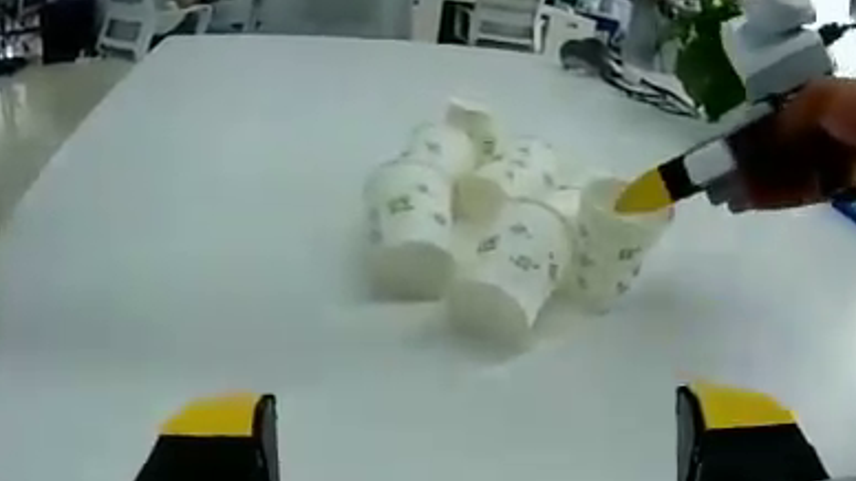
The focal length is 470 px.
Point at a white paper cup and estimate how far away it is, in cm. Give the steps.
Position in the image: (407, 193)
Edges: (410, 162), (410, 298)
Size in the image = 298 - 162 = 136 px
Physical size ≈ 10.0 cm
Depth = focal length × physical size / size in the image = 470 × 10.0 / 136 = 34.6 cm
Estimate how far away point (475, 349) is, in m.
0.282
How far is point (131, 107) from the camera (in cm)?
51.4
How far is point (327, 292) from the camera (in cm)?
30.4
